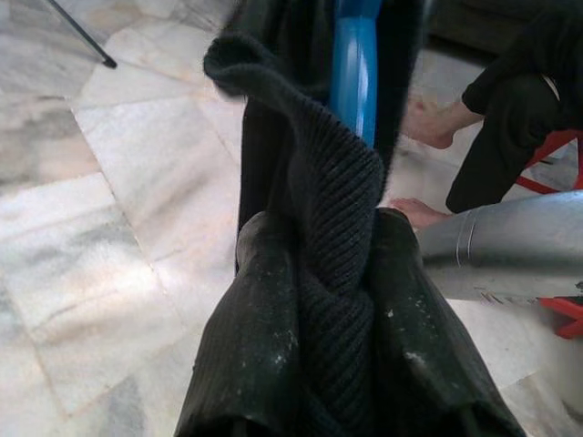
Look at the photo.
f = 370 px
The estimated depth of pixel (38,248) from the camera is 0.810 m.
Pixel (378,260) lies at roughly 0.068 m from the camera.
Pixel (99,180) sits 0.910 m from the camera.
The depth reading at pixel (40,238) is 0.821 m.
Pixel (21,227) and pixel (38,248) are 0.074 m apart.
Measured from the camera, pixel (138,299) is 0.791 m away.
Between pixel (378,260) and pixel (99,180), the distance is 0.985 m.
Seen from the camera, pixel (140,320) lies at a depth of 0.771 m.
